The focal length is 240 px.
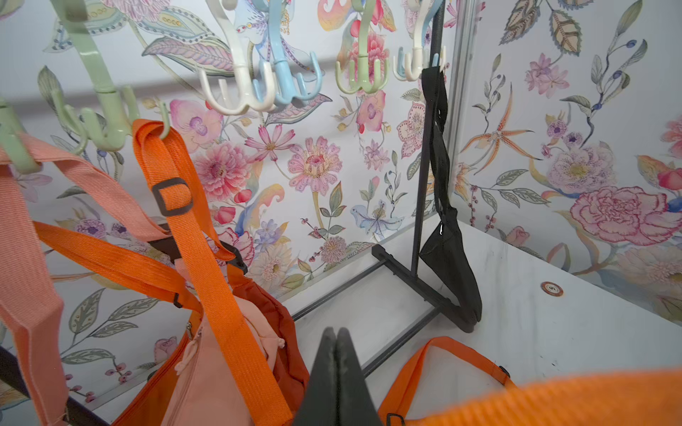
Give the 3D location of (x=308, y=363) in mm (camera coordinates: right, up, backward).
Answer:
(-59, -293, -480)

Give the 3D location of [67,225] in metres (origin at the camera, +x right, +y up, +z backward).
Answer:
(-0.430, -0.027, -0.379)

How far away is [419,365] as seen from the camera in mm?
449

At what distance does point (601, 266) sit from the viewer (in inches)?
22.91

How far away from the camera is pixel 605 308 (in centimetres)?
51.2

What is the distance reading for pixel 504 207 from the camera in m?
0.73

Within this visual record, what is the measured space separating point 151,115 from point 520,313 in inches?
31.61

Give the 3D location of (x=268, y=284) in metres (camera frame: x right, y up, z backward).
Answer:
(-0.181, -0.187, -0.622)

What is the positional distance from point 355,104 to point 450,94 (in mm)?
347

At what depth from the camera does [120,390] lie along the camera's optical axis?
0.49 meters

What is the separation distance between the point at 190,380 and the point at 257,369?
0.15m

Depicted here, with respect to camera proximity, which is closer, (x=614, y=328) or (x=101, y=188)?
(x=101, y=188)

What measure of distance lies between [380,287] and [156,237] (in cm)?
50.3

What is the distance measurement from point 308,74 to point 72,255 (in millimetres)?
455

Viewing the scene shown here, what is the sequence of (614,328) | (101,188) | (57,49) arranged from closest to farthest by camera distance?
(101,188), (57,49), (614,328)

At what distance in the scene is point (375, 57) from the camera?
1.873ft

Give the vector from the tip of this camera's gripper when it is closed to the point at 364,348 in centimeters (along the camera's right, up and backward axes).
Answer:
(5.5, -22.2, -39.9)

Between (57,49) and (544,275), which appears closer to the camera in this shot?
(57,49)

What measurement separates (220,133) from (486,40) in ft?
2.31

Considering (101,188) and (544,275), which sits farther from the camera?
(544,275)

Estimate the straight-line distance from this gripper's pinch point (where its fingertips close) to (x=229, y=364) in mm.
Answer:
200

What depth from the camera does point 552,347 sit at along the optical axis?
1.518 feet

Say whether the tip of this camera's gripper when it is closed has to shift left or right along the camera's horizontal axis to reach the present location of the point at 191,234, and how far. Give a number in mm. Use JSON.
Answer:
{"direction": "left", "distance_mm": 138}

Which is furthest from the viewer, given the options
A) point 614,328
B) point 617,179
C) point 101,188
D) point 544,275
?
point 544,275

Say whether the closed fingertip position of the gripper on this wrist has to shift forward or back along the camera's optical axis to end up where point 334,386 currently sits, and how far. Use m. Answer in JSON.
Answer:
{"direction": "back", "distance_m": 0.027}

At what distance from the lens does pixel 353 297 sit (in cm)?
60.1

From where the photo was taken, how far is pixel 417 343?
1.612 feet
